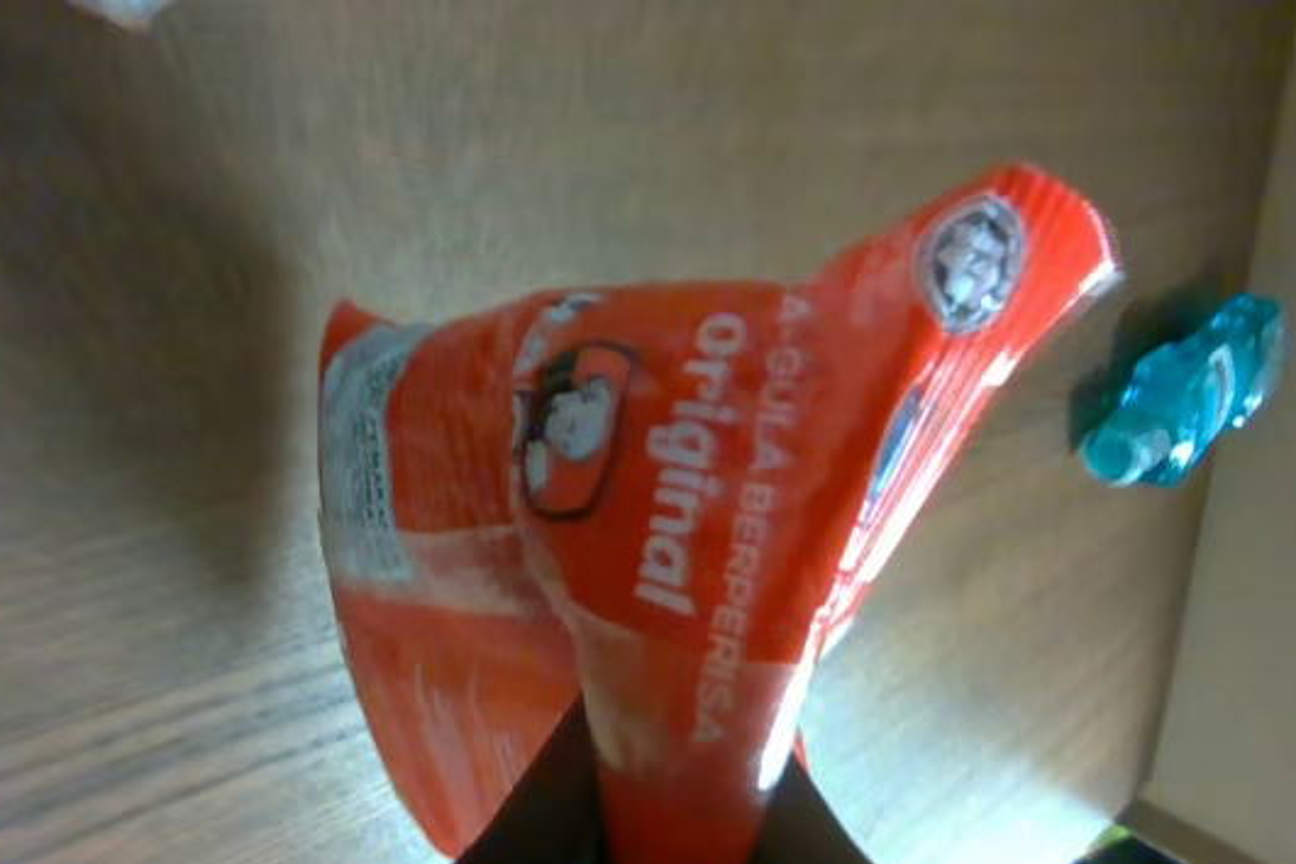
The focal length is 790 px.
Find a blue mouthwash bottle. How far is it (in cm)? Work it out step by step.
Pixel: (1202, 379)
Endpoints: (1152, 353), (1222, 431)
Apparent span = sqrt((1222 - 1152)^2 + (431 - 353)^2) = 105 px
True span ≈ 6.0 cm
Distance from the camera = focal length * true span / apparent span = 790 * 6.0 / 105 = 45.1 cm
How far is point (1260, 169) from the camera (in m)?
0.482
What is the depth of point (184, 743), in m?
0.179
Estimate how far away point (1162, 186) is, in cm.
41.0
